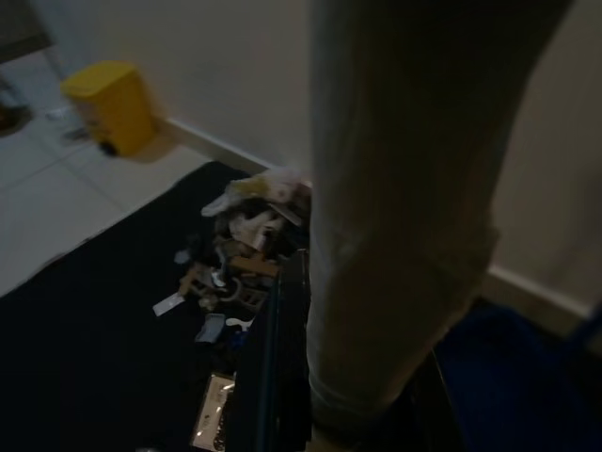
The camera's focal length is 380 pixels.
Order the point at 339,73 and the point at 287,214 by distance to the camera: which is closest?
The point at 339,73.
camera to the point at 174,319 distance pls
909 mm.
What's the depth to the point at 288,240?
975 mm.
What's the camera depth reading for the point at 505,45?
44 mm.
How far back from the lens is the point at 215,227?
1097 mm.
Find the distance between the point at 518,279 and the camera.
783 mm.
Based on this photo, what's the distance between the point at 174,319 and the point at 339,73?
949 mm.
